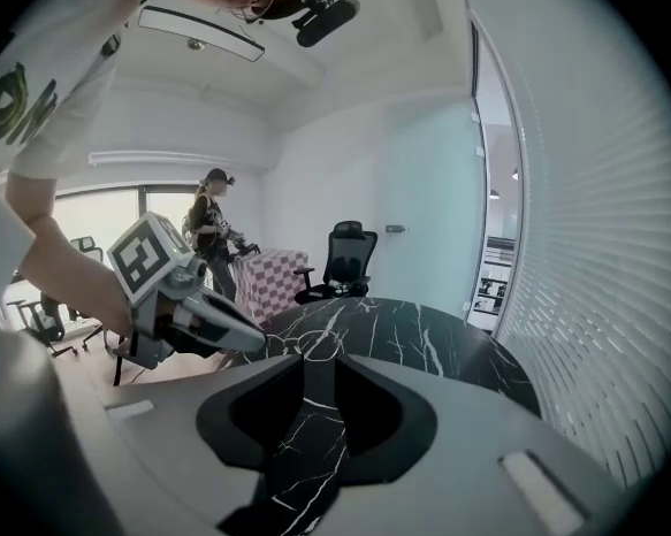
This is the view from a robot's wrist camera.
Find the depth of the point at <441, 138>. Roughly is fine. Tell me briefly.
About 4 ft from the camera.

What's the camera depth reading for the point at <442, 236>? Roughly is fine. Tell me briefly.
5 ft.

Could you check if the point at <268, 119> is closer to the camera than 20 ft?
Yes.

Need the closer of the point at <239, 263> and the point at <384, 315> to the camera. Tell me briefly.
The point at <384, 315>, I think.

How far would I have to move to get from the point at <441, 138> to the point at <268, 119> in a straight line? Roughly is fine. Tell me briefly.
Best guess: 9 ft.

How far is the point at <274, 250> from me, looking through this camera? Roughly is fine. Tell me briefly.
Close to 6 ft.

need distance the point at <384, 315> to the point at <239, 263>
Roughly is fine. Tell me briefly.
Roughly 4 ft.

